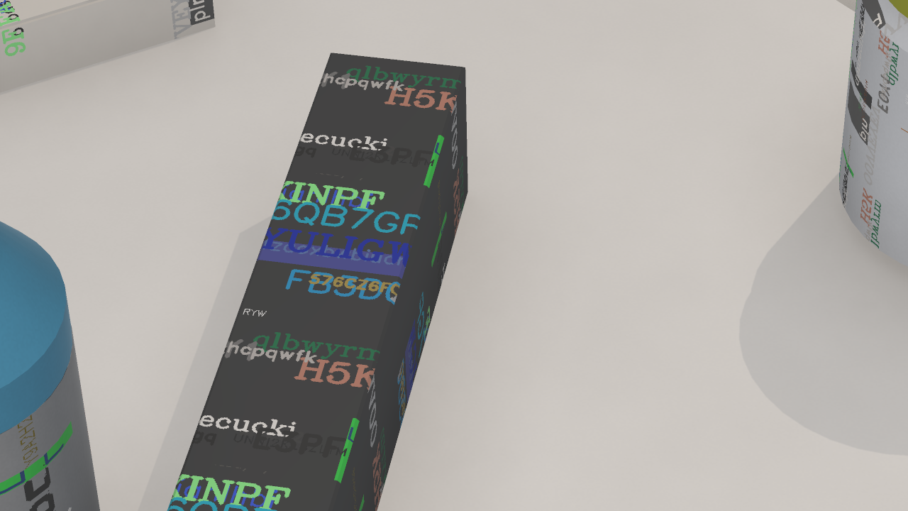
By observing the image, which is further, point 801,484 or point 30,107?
point 30,107

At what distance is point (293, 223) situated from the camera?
2.392 ft

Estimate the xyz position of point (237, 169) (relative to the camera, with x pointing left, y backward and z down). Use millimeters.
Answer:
(62, -817, -25)

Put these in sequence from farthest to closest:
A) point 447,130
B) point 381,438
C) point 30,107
point 30,107 → point 447,130 → point 381,438

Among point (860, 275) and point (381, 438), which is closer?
point (381, 438)

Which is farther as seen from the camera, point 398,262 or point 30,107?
point 30,107

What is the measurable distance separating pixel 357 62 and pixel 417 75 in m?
0.018

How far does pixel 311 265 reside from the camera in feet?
2.354

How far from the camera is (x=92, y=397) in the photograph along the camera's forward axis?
75.0 centimetres

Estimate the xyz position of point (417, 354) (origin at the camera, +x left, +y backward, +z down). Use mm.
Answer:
(10, -752, 26)

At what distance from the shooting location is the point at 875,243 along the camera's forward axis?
77.8 cm

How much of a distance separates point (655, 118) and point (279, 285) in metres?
0.164

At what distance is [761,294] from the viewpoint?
2.541 feet

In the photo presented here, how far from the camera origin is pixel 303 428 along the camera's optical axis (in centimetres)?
67.6

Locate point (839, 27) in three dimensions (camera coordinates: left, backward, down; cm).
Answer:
(-11.7, -86.0, -6.9)

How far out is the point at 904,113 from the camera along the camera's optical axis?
0.741 meters

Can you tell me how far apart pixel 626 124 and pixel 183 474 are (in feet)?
0.716

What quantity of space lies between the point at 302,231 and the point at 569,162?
11.7 centimetres

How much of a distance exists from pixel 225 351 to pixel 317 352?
2.3 centimetres

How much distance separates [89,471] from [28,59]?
0.203 metres

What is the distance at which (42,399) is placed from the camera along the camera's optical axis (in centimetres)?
63.7

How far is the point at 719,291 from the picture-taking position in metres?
0.776

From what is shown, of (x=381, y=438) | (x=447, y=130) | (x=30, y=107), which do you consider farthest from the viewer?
(x=30, y=107)
